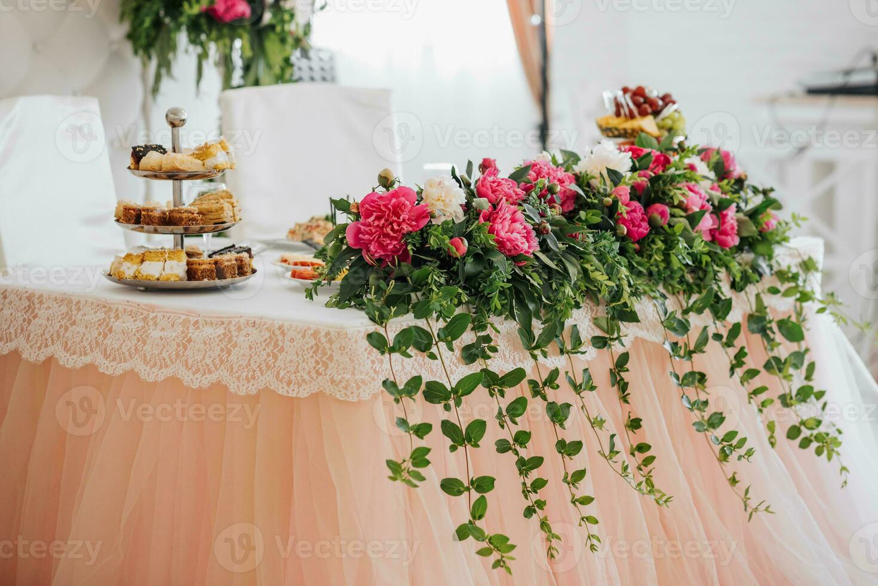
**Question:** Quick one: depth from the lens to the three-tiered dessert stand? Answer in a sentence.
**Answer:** The image puts the three-tiered dessert stand at a depth of 2.11 m.

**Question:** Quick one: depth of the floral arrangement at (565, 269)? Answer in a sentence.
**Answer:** The image puts the floral arrangement at (565, 269) at a depth of 1.88 m.

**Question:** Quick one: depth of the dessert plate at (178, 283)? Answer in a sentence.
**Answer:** The image puts the dessert plate at (178, 283) at a depth of 1.99 m.

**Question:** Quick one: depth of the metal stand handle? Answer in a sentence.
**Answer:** The image puts the metal stand handle at a depth of 2.10 m.

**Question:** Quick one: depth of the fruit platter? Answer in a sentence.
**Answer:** The image puts the fruit platter at a depth of 2.62 m.

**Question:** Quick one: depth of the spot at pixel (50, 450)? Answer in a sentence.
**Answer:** The image puts the spot at pixel (50, 450) at a depth of 2.10 m.

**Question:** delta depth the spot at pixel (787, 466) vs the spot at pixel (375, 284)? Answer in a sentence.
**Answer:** The extra depth of the spot at pixel (787, 466) over the spot at pixel (375, 284) is 0.59 m.

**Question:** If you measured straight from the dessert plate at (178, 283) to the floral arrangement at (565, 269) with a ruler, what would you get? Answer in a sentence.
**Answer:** The Euclidean distance from the dessert plate at (178, 283) to the floral arrangement at (565, 269) measures 0.69 m.

